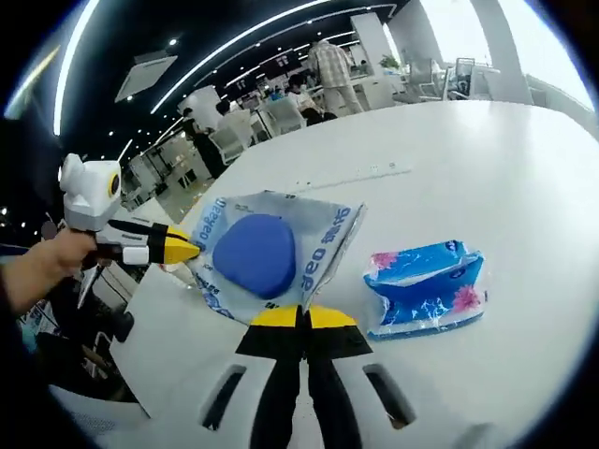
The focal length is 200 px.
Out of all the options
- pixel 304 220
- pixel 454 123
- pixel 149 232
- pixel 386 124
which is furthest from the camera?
pixel 386 124

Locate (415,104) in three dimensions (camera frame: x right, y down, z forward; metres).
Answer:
(0.509, -0.528, 0.676)

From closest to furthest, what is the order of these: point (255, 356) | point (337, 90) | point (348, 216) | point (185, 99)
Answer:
point (255, 356)
point (348, 216)
point (337, 90)
point (185, 99)

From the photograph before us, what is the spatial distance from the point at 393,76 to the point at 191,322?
3.28 meters

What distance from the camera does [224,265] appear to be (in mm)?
178

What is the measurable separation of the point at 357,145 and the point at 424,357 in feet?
1.74

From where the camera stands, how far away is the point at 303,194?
437 millimetres

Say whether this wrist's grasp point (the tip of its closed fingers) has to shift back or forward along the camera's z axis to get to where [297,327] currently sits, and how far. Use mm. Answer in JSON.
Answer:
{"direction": "back", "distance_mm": 40}

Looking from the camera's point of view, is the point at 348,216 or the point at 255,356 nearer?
the point at 255,356

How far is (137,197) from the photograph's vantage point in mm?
4376

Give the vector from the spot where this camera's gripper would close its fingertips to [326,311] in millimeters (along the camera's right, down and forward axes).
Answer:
(2, -5, -27)

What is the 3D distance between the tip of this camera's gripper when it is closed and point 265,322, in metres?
0.05

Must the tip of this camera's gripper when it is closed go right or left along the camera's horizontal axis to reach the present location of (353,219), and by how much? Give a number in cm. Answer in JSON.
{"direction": "right", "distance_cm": 2.3}

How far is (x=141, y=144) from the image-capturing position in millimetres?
4714

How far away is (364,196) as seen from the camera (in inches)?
13.80

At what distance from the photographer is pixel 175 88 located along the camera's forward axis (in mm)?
3400

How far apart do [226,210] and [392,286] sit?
0.21m

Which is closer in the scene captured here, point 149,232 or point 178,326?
point 149,232

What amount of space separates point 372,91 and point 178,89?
4.94 meters

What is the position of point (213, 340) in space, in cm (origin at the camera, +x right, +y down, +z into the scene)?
(-13.2, 17.9, 23.3)

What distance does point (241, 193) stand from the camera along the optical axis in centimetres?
59.2

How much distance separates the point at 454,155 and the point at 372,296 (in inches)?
14.41

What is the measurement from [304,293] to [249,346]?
0.189 ft

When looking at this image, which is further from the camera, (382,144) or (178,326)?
(382,144)

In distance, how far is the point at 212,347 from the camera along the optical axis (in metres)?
0.22

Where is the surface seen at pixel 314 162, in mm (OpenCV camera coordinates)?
(32, -167, 548)

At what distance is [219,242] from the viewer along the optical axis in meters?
0.20
